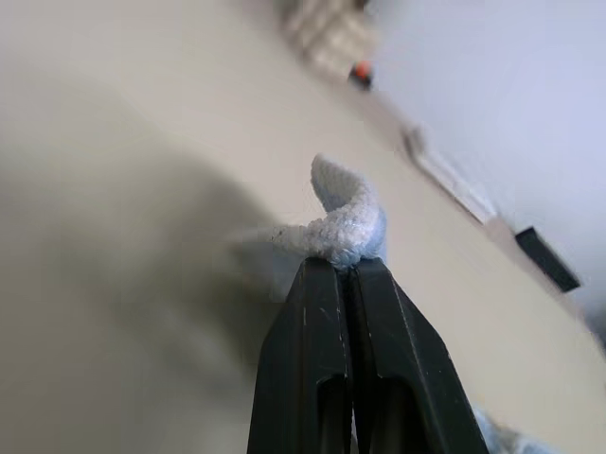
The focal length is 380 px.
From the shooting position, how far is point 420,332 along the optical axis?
0.215 ft

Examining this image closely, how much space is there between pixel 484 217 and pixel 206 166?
0.549m

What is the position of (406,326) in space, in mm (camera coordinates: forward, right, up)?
(65, 18, -17)

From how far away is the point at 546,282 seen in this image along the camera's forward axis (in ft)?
2.477

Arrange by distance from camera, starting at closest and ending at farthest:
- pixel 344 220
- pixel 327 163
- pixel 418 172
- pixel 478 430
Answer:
pixel 478 430
pixel 344 220
pixel 327 163
pixel 418 172

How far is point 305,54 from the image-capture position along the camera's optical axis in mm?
471

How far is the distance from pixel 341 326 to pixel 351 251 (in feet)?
0.067

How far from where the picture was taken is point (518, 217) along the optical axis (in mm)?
808

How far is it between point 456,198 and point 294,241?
552 millimetres

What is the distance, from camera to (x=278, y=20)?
1.664 ft

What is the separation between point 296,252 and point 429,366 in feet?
0.142

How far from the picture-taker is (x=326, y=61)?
1.541 feet

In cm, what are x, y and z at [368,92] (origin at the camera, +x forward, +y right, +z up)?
(63.2, 11.1, 23.3)

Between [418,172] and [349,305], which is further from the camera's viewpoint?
[418,172]

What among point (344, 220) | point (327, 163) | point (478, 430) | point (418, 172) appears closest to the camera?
point (478, 430)

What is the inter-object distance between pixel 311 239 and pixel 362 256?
0.012m

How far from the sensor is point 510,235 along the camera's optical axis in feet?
2.521

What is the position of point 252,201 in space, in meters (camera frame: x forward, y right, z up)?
(0.213, -0.029, 0.015)

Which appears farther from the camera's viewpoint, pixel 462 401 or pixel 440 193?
pixel 440 193

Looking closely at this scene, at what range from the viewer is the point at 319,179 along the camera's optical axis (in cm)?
13.2

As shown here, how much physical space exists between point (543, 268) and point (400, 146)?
464 mm

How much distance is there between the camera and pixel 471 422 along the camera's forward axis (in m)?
0.055
